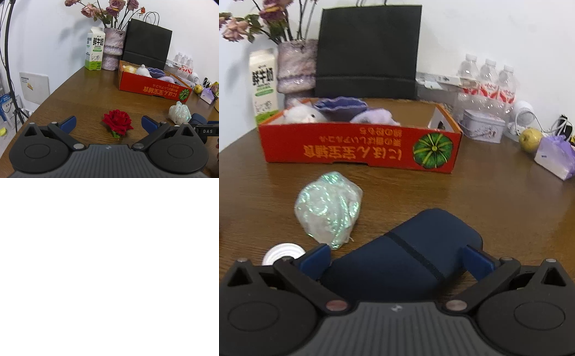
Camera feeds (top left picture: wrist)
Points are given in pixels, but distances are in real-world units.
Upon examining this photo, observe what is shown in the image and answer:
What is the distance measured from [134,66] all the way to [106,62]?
0.155 m

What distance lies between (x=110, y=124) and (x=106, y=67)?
1.436 ft

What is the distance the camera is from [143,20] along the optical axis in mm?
508

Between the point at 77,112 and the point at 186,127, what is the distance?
0.217 meters

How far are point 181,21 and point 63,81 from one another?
1040 millimetres

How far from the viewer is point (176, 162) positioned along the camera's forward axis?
0.037 metres

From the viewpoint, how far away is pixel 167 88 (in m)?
0.348

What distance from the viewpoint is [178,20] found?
0.473m

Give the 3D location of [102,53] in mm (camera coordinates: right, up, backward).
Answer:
(-35, 204, -519)

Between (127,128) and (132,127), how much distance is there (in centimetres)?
1.3

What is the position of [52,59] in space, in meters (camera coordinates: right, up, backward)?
(-0.439, 0.250, -0.686)

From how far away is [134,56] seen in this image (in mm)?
534

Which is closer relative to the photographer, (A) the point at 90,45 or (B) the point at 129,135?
(B) the point at 129,135

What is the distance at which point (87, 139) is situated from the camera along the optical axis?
169 mm

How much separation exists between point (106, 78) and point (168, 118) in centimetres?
30.5

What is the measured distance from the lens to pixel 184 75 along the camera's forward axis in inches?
23.67

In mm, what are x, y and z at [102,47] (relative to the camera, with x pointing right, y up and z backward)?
(-36, 230, -502)

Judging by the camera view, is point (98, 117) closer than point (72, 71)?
Yes

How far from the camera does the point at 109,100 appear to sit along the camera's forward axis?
0.300 metres

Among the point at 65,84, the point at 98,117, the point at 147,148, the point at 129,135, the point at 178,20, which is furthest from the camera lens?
the point at 178,20

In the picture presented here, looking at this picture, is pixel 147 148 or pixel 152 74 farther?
pixel 152 74

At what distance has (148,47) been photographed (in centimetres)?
50.2

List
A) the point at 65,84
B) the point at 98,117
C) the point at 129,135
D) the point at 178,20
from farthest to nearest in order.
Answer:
1. the point at 178,20
2. the point at 65,84
3. the point at 98,117
4. the point at 129,135
